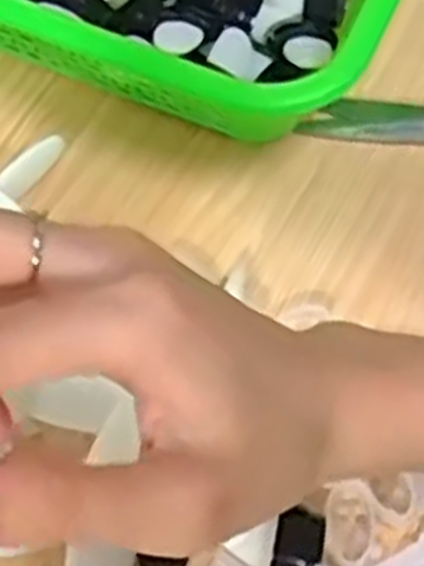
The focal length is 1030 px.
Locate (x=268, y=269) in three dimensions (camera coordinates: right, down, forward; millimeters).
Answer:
(25, -6, 458)

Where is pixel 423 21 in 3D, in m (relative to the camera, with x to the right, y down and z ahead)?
(0.110, -0.135, 0.530)

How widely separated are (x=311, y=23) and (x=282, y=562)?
25.5 centimetres

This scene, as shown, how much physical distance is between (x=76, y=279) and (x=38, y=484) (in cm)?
4.9

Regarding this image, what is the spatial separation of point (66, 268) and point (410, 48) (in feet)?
1.099

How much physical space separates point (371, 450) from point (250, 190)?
20.6 cm

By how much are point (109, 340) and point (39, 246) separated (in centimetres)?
3.3

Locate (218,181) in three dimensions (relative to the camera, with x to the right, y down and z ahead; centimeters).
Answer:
(0.3, -4.7, 47.8)

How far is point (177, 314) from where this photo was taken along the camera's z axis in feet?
0.795

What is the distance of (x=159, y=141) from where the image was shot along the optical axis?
1.616 feet

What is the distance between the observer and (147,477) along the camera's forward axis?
0.790 feet

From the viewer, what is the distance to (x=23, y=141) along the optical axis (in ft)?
1.620

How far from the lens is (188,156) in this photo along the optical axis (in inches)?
19.23

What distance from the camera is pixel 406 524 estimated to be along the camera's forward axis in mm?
403

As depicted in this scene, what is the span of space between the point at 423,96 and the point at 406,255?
11.4 cm

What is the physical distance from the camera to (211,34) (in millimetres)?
493

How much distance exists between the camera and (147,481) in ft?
0.788

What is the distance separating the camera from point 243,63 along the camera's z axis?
19.65 inches
